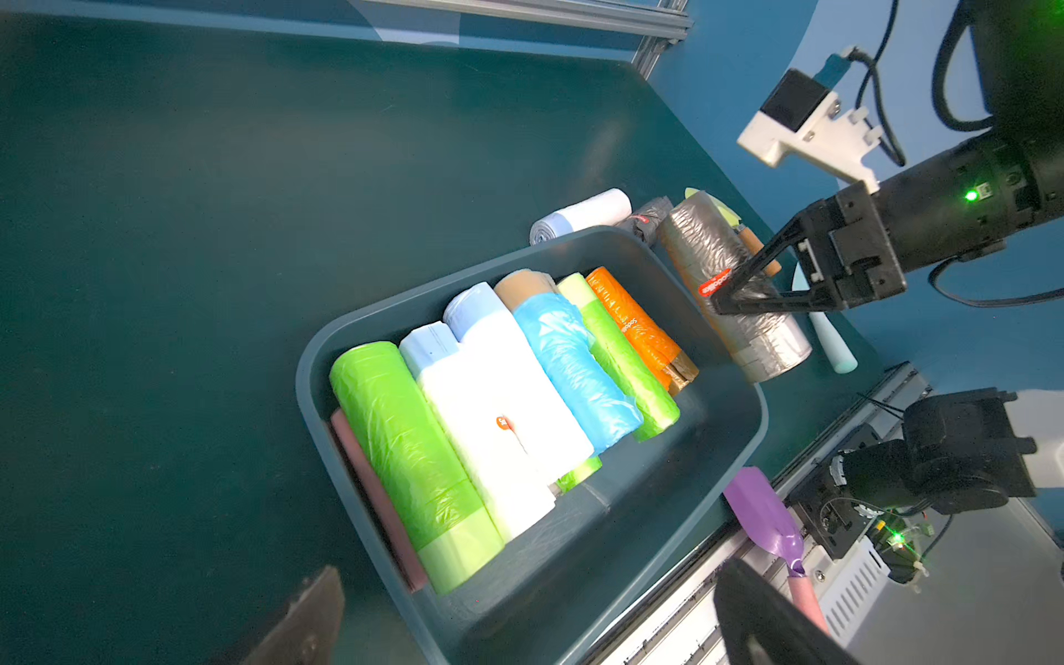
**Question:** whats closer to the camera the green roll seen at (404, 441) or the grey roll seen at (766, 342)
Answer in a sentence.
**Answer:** Between the grey roll seen at (766, 342) and the green roll seen at (404, 441), the nearer to the camera turns out to be the green roll.

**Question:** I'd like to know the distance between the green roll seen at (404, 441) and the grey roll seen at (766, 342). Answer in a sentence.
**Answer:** Between the green roll seen at (404, 441) and the grey roll seen at (766, 342), the distance is 27.3 centimeters.

